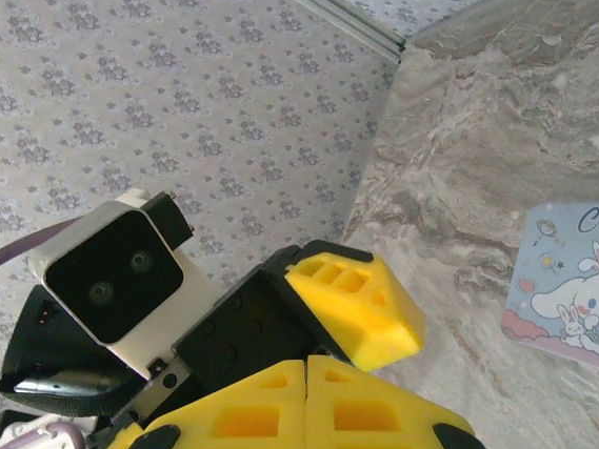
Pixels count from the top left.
Determine the distance from the tin at column 583, row 287 to the spot at column 116, row 401. -> about 0.346 m
So is the tin at column 583, row 287 further from the camera than 0.1 m, would you say? (Y/N) -> Y
I want to know how far the spot at column 598, row 129 is from the camera. -> about 0.430 m
Could you estimate how far the spot at column 56, row 131 is from the camera? -> about 0.663 m
